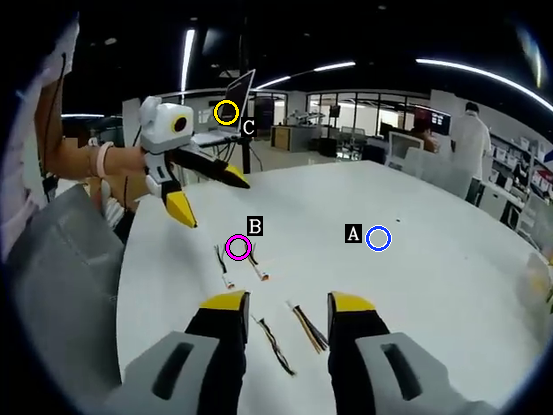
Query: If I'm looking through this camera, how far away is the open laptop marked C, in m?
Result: 0.733
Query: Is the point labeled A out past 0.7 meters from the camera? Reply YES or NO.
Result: NO.
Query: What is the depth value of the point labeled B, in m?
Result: 0.313
